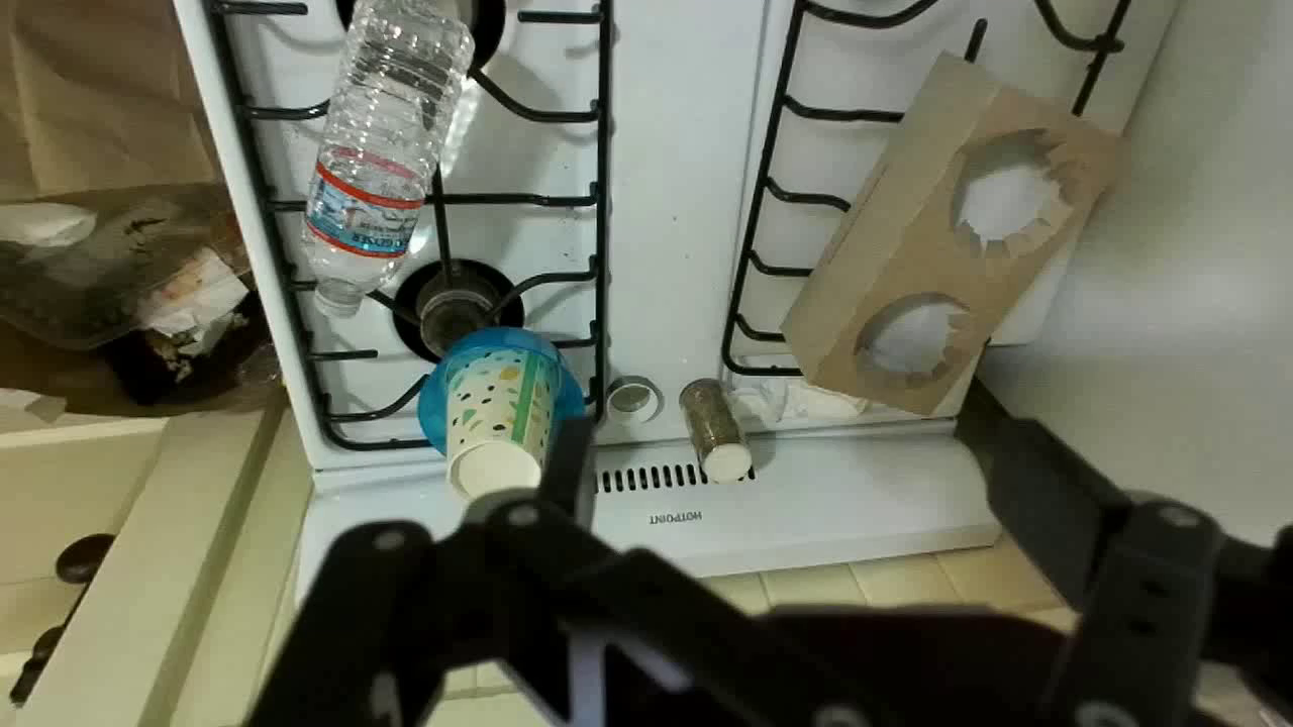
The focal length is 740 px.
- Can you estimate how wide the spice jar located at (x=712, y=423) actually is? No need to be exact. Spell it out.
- Four centimetres
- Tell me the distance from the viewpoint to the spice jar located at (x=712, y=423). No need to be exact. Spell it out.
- Sixty centimetres
